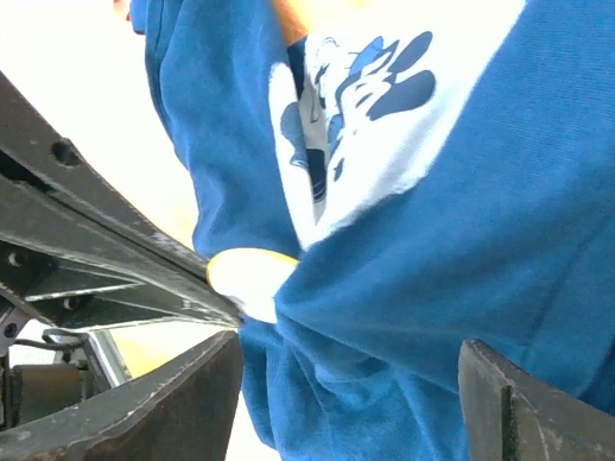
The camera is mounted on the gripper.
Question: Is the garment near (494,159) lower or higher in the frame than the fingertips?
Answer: In the frame, the garment near (494,159) appears higher than the fingertips.

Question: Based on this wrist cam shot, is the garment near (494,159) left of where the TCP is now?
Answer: No.

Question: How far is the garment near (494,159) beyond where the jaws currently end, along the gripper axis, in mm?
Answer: That'd be 36 millimetres.

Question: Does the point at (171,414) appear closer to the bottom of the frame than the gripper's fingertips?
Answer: Yes.

